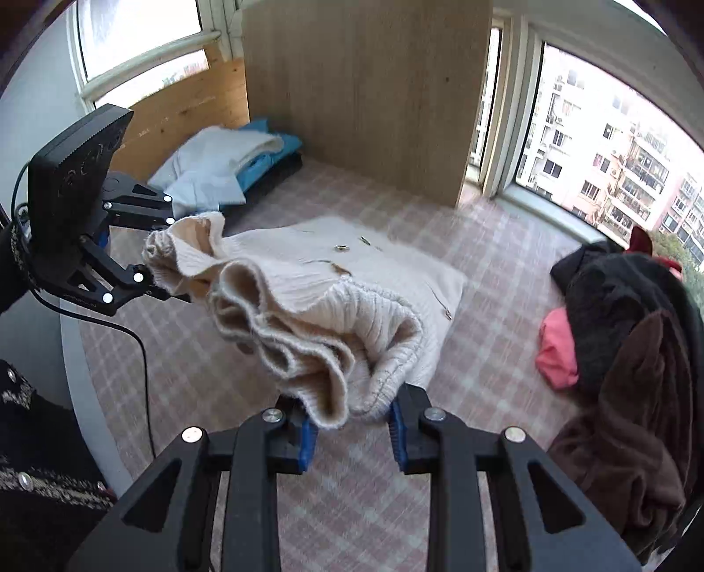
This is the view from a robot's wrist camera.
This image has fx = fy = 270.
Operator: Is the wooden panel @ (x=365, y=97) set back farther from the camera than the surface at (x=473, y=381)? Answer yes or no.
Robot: yes
